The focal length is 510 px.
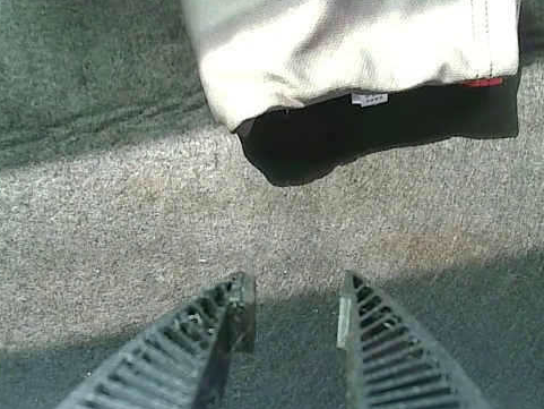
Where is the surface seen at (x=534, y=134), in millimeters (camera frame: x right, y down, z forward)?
(144, -39, 285)

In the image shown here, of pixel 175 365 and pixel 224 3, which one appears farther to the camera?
pixel 224 3

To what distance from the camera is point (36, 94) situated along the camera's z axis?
280 mm

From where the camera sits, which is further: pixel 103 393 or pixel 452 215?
pixel 452 215

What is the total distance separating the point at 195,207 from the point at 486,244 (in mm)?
159

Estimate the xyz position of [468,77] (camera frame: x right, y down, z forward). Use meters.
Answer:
(0.093, -0.060, 0.246)

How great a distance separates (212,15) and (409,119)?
12.0cm

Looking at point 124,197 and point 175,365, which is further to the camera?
point 124,197

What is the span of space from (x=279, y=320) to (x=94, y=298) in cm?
9.9

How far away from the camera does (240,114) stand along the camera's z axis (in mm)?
234

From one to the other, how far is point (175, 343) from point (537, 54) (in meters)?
0.27

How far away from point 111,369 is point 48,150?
0.21 metres

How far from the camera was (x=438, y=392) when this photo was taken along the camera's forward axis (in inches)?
3.61

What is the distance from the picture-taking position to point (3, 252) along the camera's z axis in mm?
272

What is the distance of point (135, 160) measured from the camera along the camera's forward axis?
10.96 inches

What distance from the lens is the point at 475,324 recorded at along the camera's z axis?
0.28m

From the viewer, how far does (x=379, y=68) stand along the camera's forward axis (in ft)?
0.80

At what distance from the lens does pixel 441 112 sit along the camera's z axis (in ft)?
0.93

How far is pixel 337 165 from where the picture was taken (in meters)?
0.28

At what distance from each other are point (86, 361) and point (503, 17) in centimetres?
26.4

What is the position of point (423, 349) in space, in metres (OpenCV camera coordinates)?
(0.030, 0.029, 0.102)
